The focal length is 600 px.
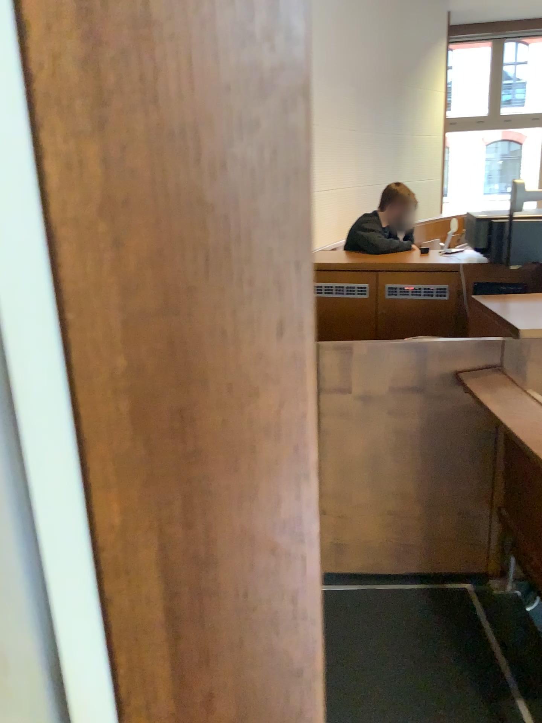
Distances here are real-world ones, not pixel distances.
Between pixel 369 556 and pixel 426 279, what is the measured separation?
1627 millimetres

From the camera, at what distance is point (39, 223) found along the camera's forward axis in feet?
0.85

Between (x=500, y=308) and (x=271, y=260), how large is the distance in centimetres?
211

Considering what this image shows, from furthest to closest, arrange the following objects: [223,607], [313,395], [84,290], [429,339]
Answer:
[429,339] > [313,395] > [223,607] > [84,290]

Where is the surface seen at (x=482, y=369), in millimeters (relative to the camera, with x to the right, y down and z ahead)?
(658, 51, 1858)

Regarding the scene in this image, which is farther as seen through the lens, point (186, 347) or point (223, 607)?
point (223, 607)

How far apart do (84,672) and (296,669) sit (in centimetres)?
12

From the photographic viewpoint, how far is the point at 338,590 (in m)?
2.07

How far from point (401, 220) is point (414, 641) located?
2693 millimetres

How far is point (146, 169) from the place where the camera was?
9.5 inches

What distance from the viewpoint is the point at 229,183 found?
0.81ft

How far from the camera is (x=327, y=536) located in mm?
2107

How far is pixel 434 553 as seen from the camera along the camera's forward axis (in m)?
2.09

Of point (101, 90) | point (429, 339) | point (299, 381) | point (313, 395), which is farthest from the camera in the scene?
point (429, 339)

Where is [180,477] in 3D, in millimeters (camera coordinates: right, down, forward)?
(-42, 58, 283)

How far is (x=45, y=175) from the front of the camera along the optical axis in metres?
0.25

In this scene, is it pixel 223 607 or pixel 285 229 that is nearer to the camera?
pixel 285 229

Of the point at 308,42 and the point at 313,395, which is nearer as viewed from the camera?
the point at 308,42

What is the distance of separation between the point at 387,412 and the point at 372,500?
319 mm

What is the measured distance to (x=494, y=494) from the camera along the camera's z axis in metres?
1.98

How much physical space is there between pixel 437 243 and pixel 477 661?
2343mm

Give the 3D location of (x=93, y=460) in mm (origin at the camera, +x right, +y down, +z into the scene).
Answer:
(-83, 50, 284)

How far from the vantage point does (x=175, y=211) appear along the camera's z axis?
0.81 ft
